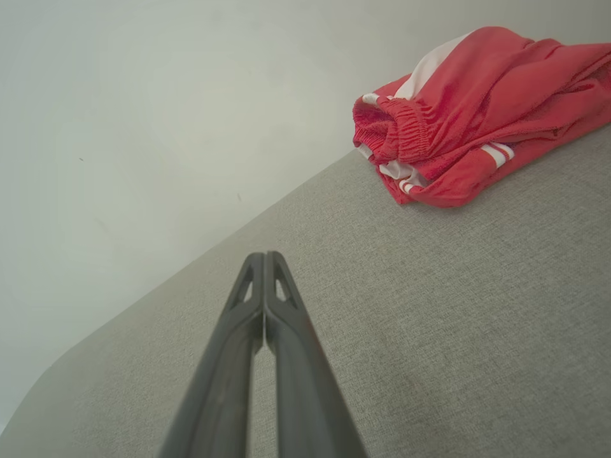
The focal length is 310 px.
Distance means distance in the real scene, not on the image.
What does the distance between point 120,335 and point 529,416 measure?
497mm

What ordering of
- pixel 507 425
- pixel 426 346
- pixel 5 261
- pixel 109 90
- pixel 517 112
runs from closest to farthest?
pixel 507 425, pixel 426 346, pixel 517 112, pixel 109 90, pixel 5 261

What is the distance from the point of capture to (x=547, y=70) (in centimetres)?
22.8

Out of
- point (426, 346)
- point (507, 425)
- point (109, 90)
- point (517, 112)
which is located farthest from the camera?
point (109, 90)

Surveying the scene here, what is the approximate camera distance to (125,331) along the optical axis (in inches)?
17.73

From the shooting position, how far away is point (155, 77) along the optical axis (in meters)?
0.534

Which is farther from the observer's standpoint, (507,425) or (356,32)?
(356,32)

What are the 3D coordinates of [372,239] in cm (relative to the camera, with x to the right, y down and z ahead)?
(6.1, 1.0, 29.6)

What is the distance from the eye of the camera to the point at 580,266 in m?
0.184

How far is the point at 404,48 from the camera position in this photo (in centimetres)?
57.4

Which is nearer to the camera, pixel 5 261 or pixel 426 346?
pixel 426 346

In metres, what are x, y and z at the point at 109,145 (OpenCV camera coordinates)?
(-0.367, -0.157, 0.564)

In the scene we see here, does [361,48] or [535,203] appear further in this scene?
[361,48]

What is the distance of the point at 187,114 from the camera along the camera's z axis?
1.849 feet

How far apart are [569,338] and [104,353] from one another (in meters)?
0.528

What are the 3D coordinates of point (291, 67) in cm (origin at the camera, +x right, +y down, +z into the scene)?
(-2.6, -27.8, 56.1)

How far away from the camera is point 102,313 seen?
69.0 centimetres

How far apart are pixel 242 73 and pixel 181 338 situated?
17.69 inches

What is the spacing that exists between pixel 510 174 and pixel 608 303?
13.0cm

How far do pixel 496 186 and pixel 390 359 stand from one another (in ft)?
0.538

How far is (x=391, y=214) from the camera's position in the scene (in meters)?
0.310

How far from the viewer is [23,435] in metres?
0.369

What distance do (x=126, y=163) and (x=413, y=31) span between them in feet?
1.842
